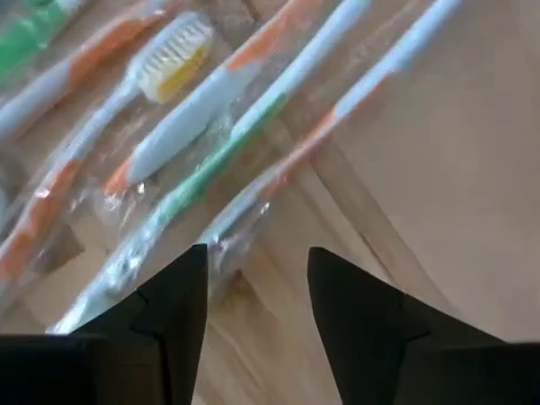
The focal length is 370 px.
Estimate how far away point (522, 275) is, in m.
0.138
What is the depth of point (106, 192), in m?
0.136
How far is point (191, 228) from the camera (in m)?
0.138
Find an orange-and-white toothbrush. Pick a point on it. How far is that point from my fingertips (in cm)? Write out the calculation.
Where the fingertips would meet: at (261, 269), depth ~ 11.0 cm
Orange-and-white toothbrush: at (223, 86), depth ~ 12.7 cm
Forward = object depth - fingertip depth = 12.7 - 11.0 = 1.7 cm
Right of the fingertips ~ -1.2 cm
Down from the fingertips ~ -6.1 cm
Straight-line distance = sqrt(forward**2 + right**2 + down**2) = sqrt(1.7**2 + (-1.2)**2 + (-6.1)**2) = 6.4 cm
